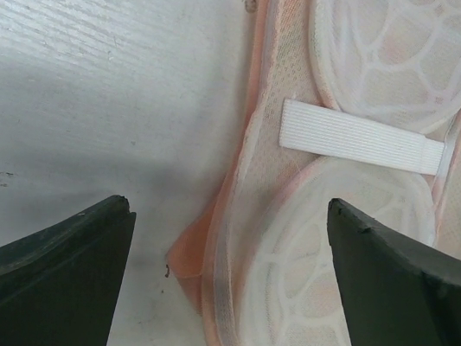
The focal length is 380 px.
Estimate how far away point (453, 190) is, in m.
0.27
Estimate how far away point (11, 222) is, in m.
0.14
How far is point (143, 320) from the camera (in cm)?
17.9
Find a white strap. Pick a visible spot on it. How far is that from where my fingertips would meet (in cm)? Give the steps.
Where the fingertips would meet: at (227, 204), depth ~ 14.9 cm
White strap: at (360, 135), depth ~ 20.0 cm
Forward = object depth - fingertip depth = 20.0 - 14.9 = 5.1 cm
Right of the fingertips ~ 6.9 cm
Down from the fingertips ~ -3.1 cm
Straight-line distance = sqrt(forward**2 + right**2 + down**2) = sqrt(5.1**2 + 6.9**2 + (-3.1)**2) = 9.1 cm
